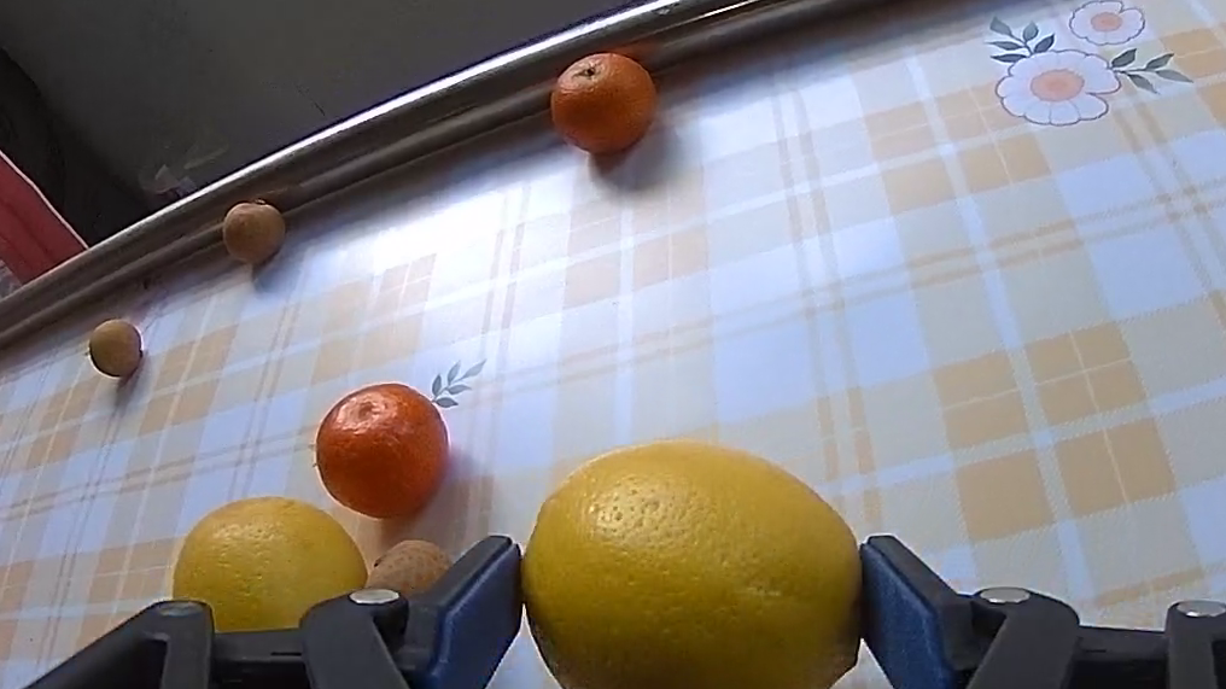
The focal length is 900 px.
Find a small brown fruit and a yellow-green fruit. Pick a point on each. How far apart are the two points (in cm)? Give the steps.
Small brown fruit: pixel (110, 345), depth ≈ 35.2 cm
Yellow-green fruit: pixel (687, 579), depth ≈ 11.4 cm
Gap in the image plane ≈ 26.4 cm
Depth gap = 35.2 - 11.4 = 23.8 cm
Total distance = √(gap in the image plane² + depth gap²) = √(26.4² + 23.8²) = 35.5 cm
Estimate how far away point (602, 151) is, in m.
0.312
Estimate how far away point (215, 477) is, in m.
0.295
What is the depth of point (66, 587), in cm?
29.2
